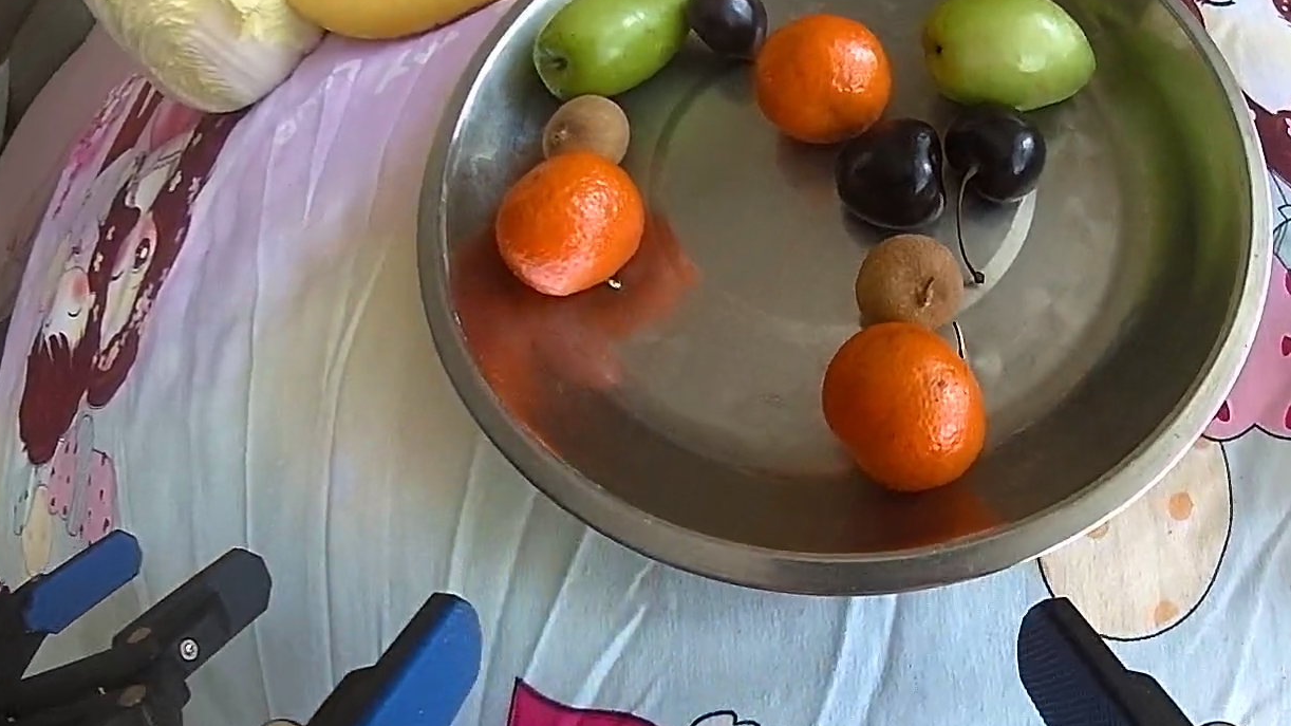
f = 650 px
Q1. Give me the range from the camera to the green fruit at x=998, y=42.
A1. Estimated at 13.5 cm.

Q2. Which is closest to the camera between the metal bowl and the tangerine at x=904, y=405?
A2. Going with the tangerine.

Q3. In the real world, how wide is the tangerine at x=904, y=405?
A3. I'd estimate 2.9 cm.

